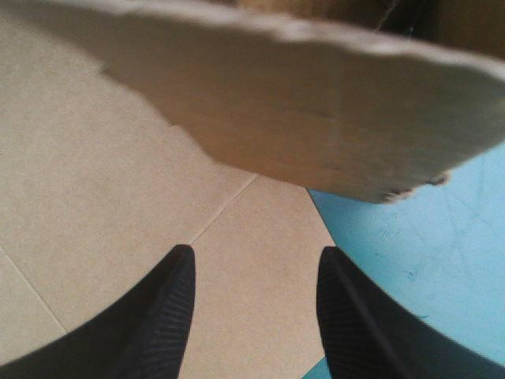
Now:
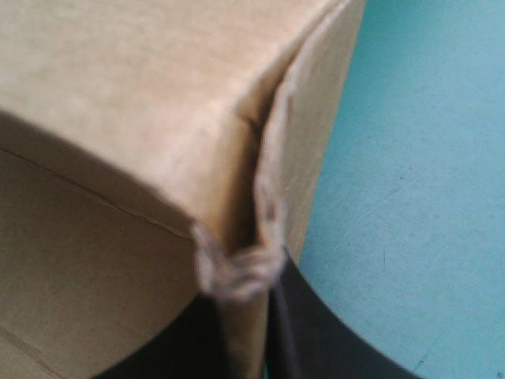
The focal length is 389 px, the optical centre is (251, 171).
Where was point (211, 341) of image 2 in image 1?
on the gripper
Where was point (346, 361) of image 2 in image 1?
on the gripper
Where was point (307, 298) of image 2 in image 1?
on the gripper
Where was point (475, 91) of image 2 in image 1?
out of view
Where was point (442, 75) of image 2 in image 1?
out of view
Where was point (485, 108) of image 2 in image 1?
out of view
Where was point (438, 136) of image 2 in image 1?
out of view
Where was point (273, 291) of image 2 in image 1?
on the gripper
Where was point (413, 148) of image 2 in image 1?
out of view
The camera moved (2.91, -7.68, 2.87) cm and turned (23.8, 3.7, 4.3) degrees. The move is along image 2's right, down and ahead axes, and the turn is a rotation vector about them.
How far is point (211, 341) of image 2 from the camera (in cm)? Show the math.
Same point in image 1: it moves with the camera, so can't triangulate
Depth by eye ≈ 7.0 cm
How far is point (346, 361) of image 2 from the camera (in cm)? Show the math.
Same point in image 1: it moves with the camera, so can't triangulate
Depth by eye ≈ 6.4 cm
